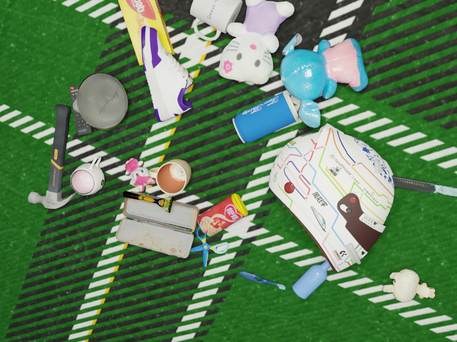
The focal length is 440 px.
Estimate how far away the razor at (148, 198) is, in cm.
120.2
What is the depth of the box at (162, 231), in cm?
122.3
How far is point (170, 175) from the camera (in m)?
1.117
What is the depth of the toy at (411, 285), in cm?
109.2
